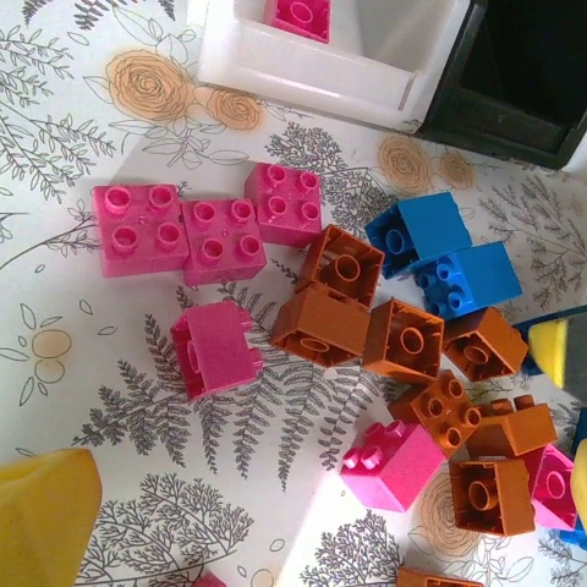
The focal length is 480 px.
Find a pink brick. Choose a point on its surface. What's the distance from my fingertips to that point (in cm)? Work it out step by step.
Where the fingertips would meet: pixel (334, 468), depth: about 9.4 cm
Pink brick: pixel (394, 462), depth: about 19.1 cm
Forward = object depth - fingertip depth = 19.1 - 9.4 = 9.7 cm
Right of the fingertips: about 2.6 cm
Down from the fingertips: about 3.3 cm
Total distance = sqrt(forward^2 + right^2 + down^2) = sqrt(9.7^2 + 2.6^2 + 3.3^2) = 10.6 cm
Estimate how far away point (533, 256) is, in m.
0.319
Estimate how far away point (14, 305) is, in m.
0.174
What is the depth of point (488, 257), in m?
0.251
